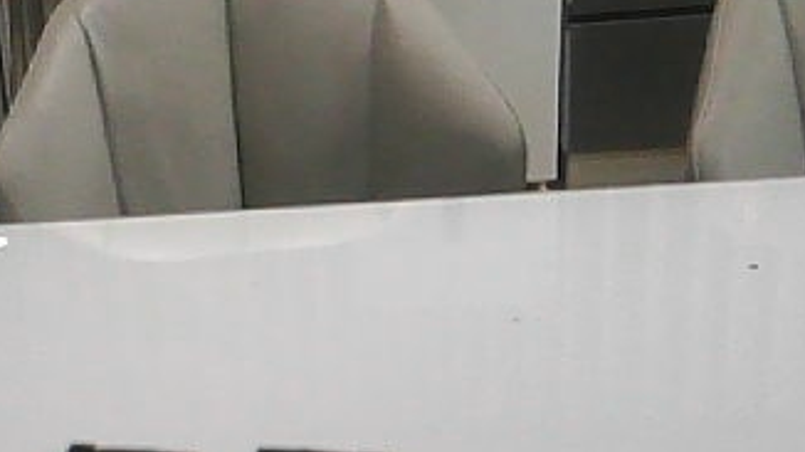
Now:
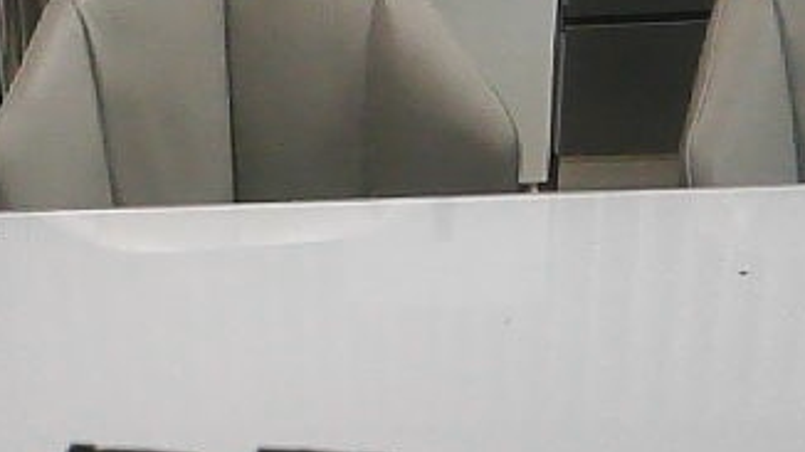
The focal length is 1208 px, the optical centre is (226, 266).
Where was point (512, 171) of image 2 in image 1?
[520, 170]
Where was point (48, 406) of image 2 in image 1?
[58, 416]
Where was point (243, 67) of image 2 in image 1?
[247, 74]
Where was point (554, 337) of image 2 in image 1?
[564, 334]
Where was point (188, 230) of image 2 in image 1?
[196, 237]
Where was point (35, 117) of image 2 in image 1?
[41, 128]
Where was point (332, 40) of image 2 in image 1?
[335, 44]
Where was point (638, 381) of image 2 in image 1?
[649, 376]
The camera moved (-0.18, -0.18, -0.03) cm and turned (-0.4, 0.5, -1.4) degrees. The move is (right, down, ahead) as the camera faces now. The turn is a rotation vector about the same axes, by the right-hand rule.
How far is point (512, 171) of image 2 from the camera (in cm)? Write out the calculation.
In image 1: (520, 170)
Lens distortion: small
Corrected for the turn = (520, 170) rotated by (0.4, -0.5, 1.4) degrees = (511, 169)
Shift in y = 169 − 171 = -2 px, too small to triangulate
Depth by eye ≈ 106.5 cm
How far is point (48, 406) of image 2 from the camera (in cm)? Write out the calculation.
In image 1: (58, 416)
Lens distortion: small
Corrected for the turn = (58, 416) rotated by (0.4, -0.5, 1.4) degrees = (44, 403)
Shift in x = 44 − 48 = -4 px, too small to triangulate
Depth by eye ≈ 60.2 cm
